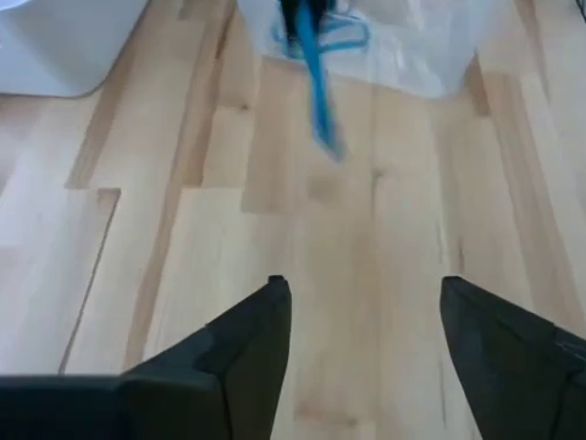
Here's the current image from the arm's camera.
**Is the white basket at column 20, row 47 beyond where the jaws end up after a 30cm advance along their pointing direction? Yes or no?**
No.

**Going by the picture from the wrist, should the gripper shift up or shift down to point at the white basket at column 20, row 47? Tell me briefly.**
The gripper should go up.

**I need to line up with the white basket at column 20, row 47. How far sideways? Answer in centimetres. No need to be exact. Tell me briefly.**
About 23cm left, I think.

